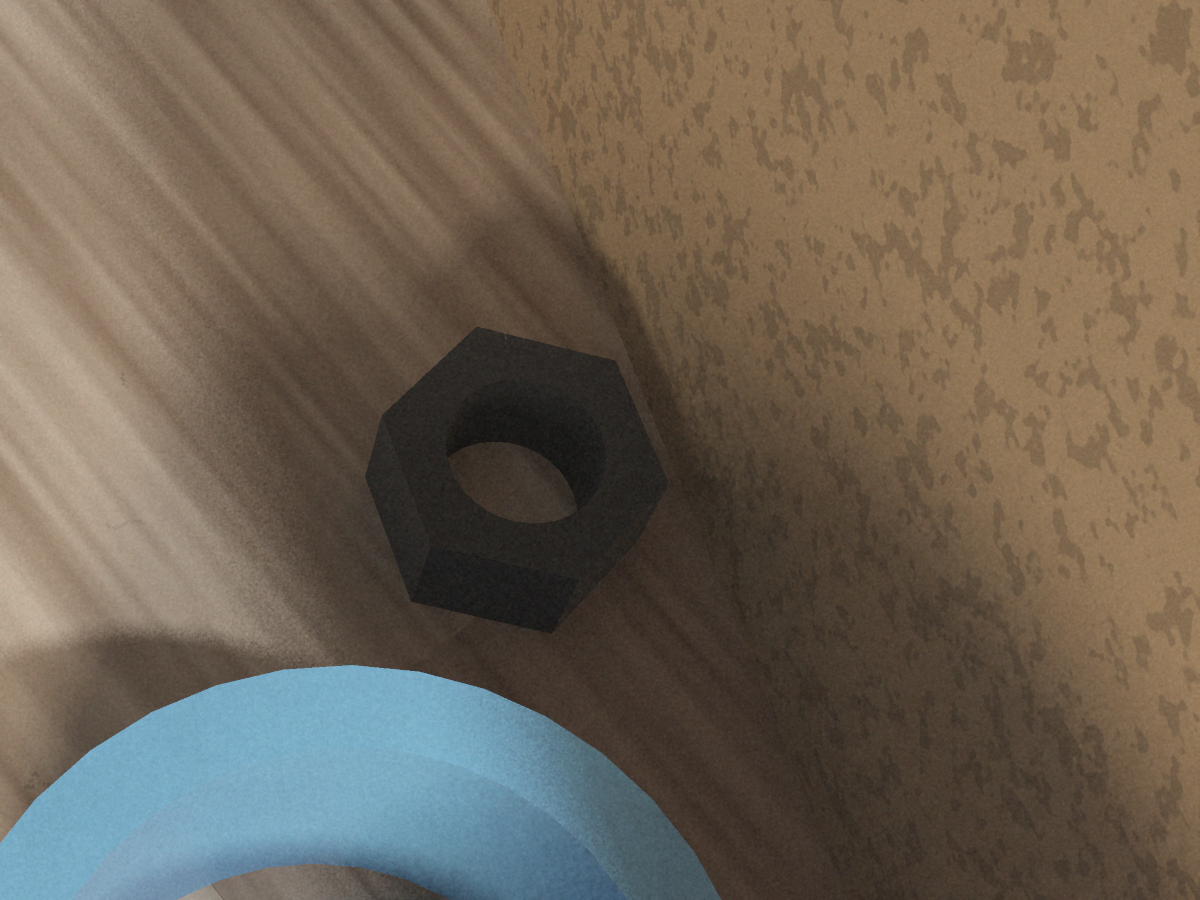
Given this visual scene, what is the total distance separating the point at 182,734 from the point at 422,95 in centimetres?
15.0

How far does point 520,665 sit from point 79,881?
3.66 inches

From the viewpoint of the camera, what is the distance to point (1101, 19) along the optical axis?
214 millimetres

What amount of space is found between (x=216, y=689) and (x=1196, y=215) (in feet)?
0.423

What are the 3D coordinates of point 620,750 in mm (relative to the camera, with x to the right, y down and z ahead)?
(3, 45, 319)

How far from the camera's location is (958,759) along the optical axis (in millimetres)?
275

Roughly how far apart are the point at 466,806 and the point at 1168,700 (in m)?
0.092

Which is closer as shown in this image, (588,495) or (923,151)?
(923,151)

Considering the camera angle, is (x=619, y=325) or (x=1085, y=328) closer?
(x=1085, y=328)

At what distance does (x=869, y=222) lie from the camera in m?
0.268

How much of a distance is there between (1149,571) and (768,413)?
0.090m

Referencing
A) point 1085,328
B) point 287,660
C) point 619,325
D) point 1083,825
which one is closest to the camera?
point 1085,328

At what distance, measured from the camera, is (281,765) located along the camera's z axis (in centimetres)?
26.0

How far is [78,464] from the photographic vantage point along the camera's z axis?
32.2 centimetres

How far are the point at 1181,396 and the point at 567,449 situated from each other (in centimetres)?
13.5

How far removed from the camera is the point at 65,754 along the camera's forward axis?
300mm

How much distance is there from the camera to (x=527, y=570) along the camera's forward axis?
0.308 m

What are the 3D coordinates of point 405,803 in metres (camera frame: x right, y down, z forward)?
(-0.025, 0.046, 0.276)

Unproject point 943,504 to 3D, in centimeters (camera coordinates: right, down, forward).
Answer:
(4.3, 0.7, 26.5)

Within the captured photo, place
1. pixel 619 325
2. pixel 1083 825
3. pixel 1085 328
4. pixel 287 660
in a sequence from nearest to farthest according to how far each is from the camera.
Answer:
pixel 1085 328 → pixel 1083 825 → pixel 287 660 → pixel 619 325

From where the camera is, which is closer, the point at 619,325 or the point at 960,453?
the point at 960,453

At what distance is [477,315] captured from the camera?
35.0cm

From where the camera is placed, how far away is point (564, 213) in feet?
1.195
